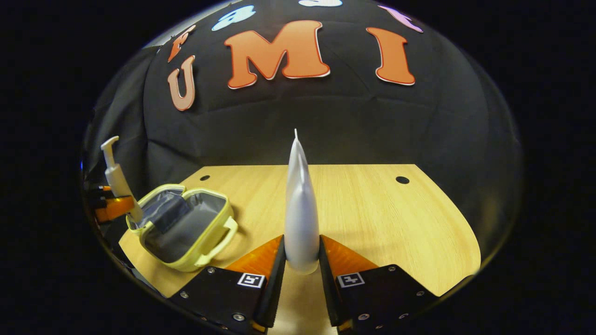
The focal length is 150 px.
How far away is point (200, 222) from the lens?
12.68 inches

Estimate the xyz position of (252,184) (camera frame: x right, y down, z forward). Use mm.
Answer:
(-168, 53, 503)

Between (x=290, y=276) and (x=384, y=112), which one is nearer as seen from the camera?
(x=290, y=276)

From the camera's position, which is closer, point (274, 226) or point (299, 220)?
point (299, 220)

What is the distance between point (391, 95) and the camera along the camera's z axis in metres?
0.348

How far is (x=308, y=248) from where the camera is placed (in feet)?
0.352

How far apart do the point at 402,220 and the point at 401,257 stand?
11.6 centimetres

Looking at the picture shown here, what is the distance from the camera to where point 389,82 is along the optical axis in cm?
32.0

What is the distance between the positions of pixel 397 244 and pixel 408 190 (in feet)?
0.771

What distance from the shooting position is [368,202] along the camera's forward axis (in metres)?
0.369

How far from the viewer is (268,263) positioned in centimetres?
8.8

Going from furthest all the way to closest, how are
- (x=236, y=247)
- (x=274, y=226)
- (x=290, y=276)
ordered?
(x=274, y=226)
(x=236, y=247)
(x=290, y=276)

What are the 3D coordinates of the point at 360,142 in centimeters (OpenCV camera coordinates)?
(21.5, -11.8, 49.2)

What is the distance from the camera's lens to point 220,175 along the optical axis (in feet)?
1.933

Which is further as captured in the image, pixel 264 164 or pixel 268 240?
pixel 264 164

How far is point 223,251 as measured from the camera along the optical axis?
25.4 cm

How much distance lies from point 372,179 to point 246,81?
567mm

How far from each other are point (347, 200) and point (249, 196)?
0.296 meters

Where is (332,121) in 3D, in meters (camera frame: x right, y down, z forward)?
(0.106, -0.186, 0.455)

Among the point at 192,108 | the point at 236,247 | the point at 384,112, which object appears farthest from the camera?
the point at 192,108

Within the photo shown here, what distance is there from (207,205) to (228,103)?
40.1 cm

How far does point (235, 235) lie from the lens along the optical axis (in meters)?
0.304

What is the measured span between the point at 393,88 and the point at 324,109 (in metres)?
0.252
